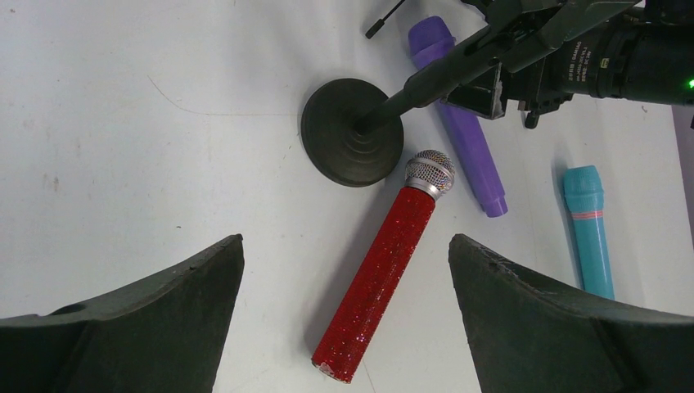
The distance separating the red microphone at <385, 266> and the spot at <423, 104> is roughly 0.15 m.
The camera sees the spot at <141, 68> at a depth of 0.28 m.
Comparing the spot at <246, 27> with the spot at <423, 104>, the object at greater depth is the spot at <246, 27>.
Depth comparison of the spot at <357, 272> and the spot at <179, 231>: the farther is the spot at <357, 272>.
The red microphone at <385, 266> is at a depth of 0.32 m.
The z-distance from the camera to the spot at <92, 46> is 0.27 m.
